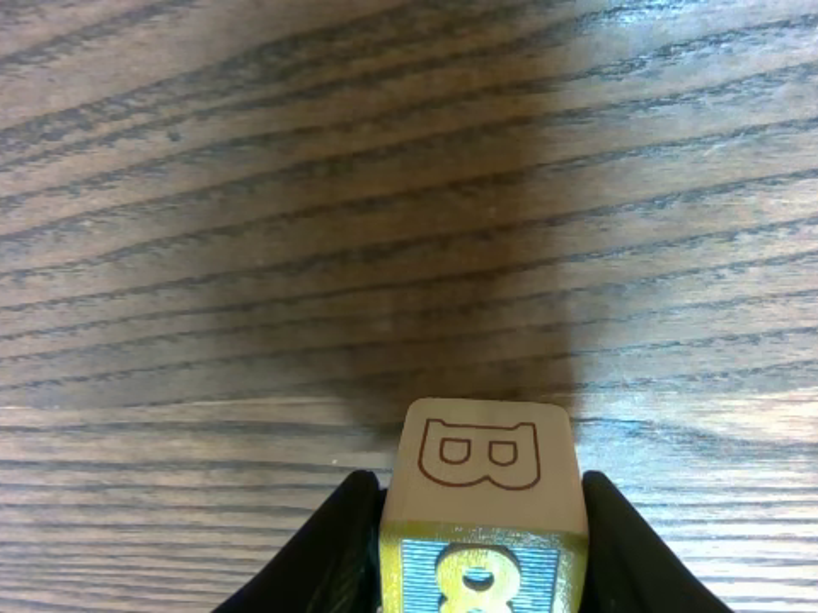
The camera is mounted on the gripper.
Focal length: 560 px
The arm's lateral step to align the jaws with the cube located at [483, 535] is 0.4 centimetres right.
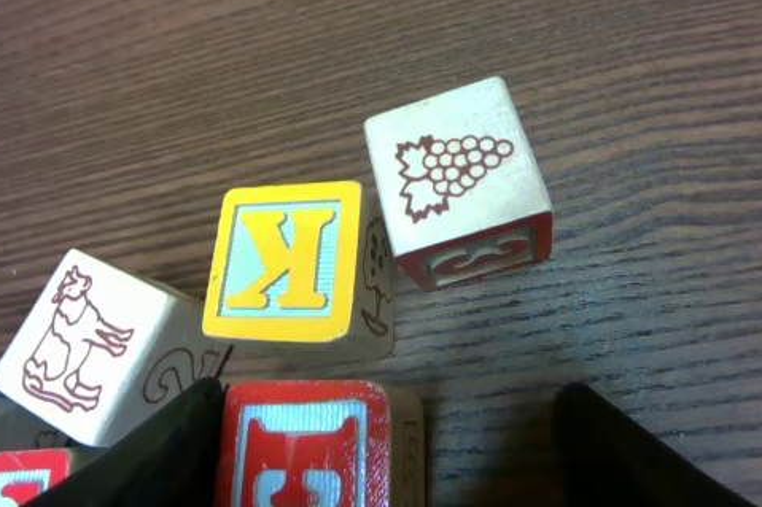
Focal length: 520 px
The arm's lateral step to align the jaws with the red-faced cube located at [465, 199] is 1.1 centimetres right.
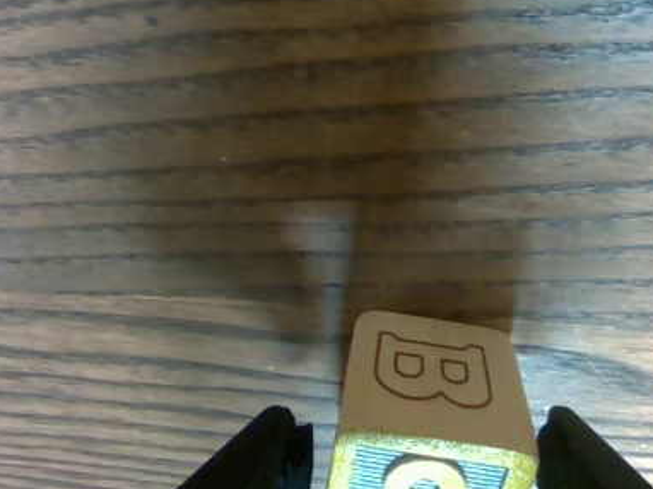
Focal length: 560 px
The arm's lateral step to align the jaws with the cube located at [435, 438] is 0.5 centimetres right.
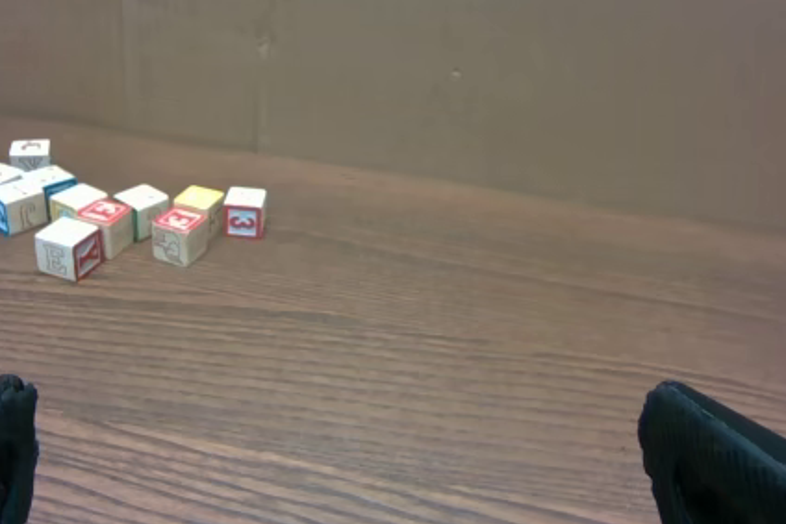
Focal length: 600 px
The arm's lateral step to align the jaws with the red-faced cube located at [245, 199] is 8.8 centimetres left.
